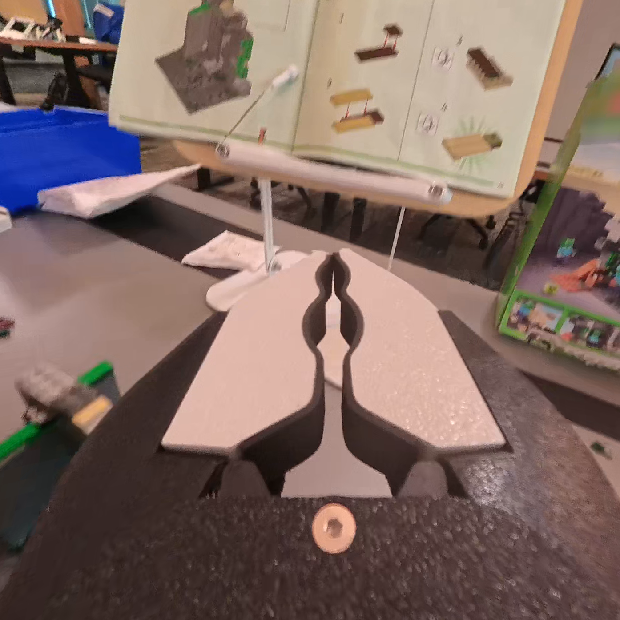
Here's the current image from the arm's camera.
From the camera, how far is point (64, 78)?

353.4 cm

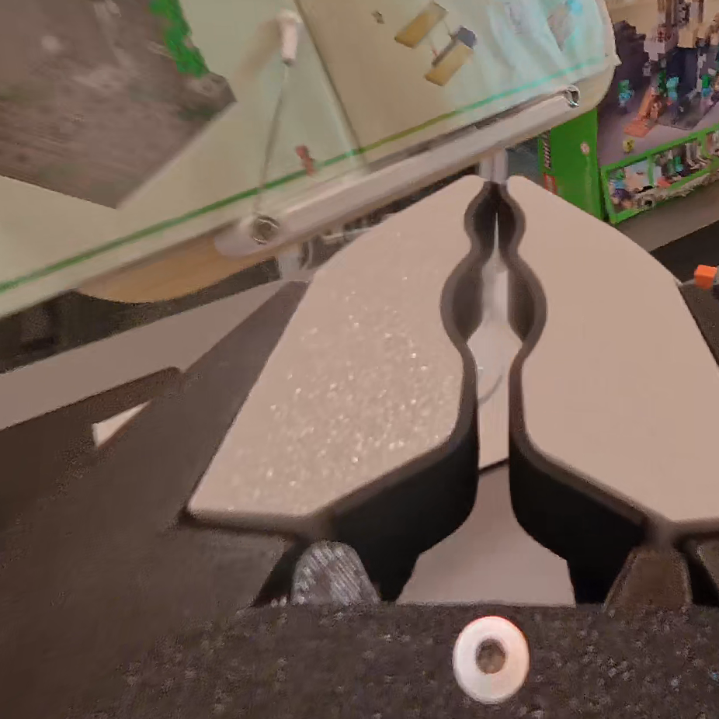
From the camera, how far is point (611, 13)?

40.1 cm

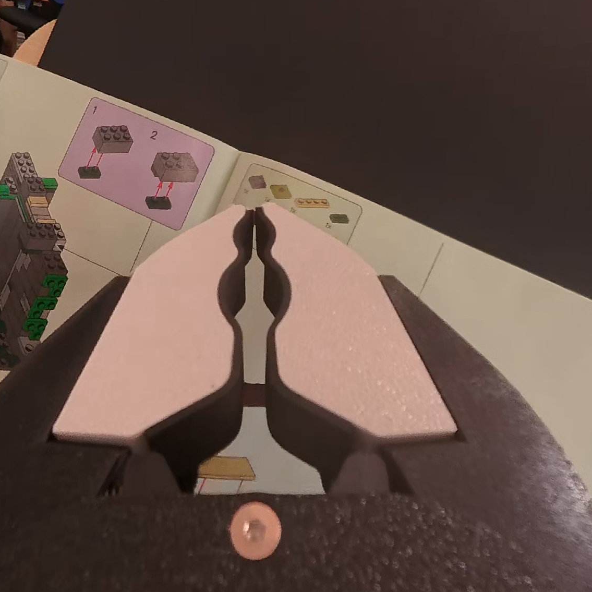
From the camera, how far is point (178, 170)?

17.9 cm

